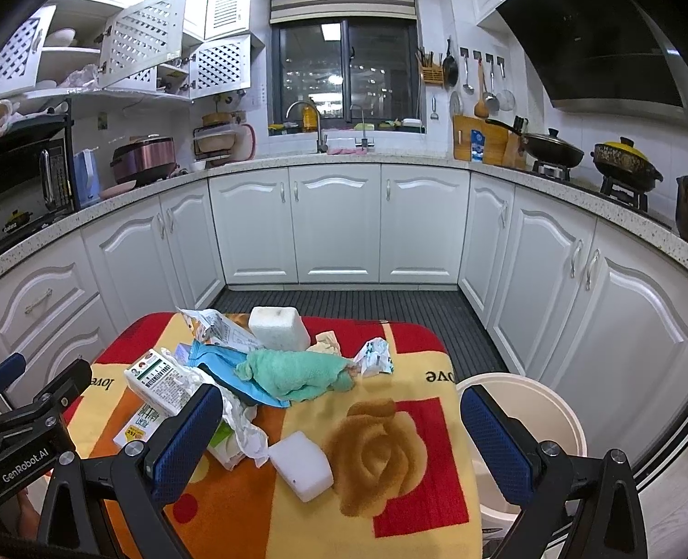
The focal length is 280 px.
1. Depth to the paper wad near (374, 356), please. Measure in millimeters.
Roughly 323mm from the viewpoint.
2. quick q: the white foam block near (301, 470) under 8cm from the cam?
no
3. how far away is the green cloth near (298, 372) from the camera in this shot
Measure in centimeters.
Looks like 28cm.
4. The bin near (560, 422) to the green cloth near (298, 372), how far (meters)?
Somewhere around 0.43m.
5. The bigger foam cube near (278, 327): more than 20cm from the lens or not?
yes
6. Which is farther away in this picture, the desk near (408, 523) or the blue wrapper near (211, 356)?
The blue wrapper, I'd say.
